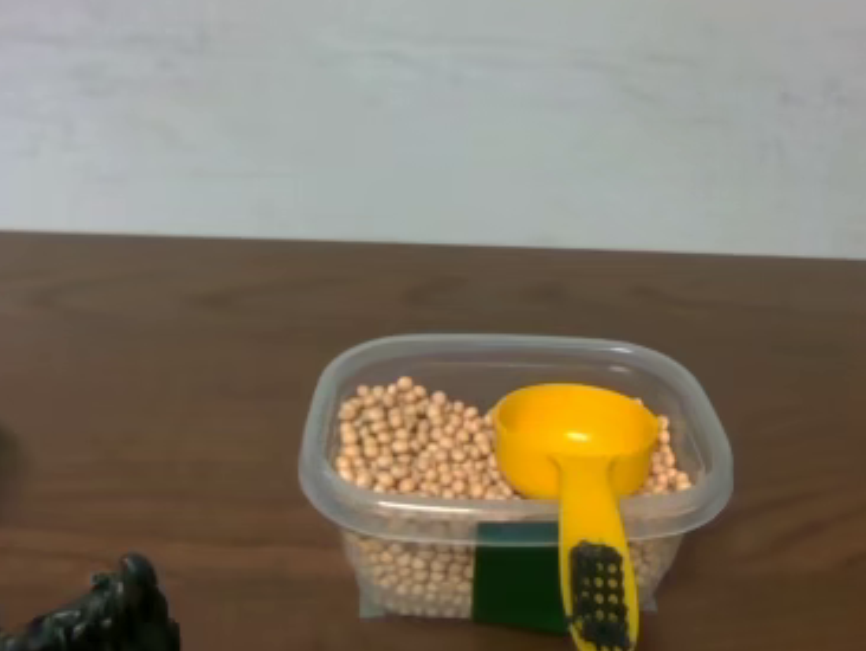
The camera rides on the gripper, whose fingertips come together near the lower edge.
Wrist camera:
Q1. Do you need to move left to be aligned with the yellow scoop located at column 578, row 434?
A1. No

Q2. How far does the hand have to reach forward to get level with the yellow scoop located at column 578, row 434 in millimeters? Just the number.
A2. 205

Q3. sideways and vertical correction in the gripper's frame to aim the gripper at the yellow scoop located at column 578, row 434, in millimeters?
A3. right by 16, then down by 87

